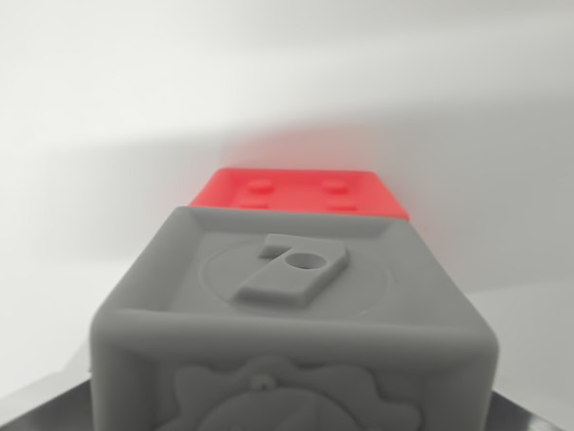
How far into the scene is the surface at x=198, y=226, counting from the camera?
about 10.2 cm
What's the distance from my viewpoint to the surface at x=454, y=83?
about 15.6 cm
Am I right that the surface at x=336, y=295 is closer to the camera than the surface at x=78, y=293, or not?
yes
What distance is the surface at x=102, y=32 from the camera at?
about 15.4 cm
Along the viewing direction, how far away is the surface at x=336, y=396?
about 7.1 cm
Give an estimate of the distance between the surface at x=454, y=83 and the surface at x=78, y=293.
about 15.0 cm
